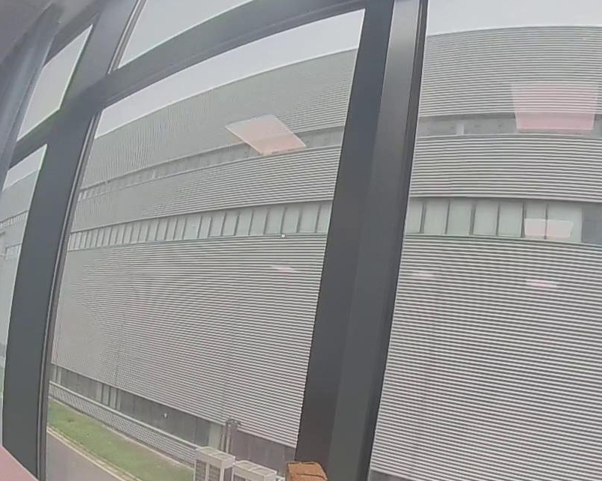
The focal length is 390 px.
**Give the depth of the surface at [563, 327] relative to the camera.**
The depth is 20.7 inches.

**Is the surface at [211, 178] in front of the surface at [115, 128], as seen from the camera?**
Yes

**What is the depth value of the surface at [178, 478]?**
Looks like 35.9 inches.

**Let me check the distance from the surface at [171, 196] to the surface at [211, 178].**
Just about 7.0 inches.

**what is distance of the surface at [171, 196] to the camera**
About 48.7 inches from the camera.

